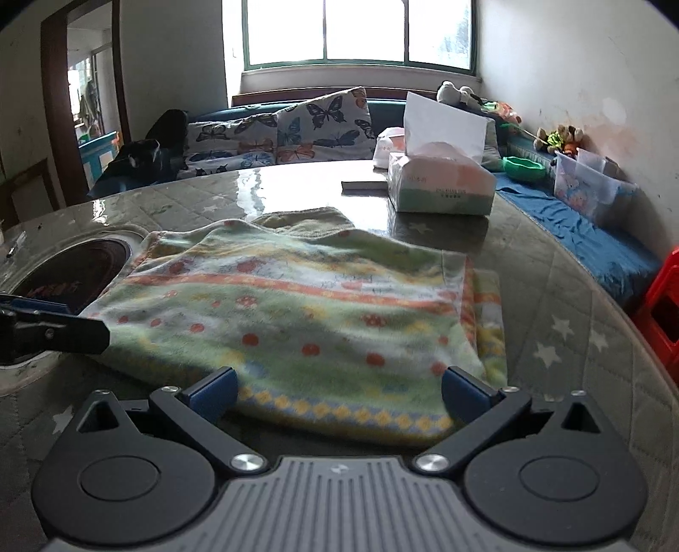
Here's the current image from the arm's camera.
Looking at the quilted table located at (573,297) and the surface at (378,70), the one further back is the surface at (378,70).
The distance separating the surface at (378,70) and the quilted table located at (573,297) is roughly 104.5 inches.
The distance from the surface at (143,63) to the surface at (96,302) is 90.1 inches.
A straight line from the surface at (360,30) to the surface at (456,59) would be 36.3 inches long.
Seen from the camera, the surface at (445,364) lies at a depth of 6.2 inches.
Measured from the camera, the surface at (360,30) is 78.7 inches away.
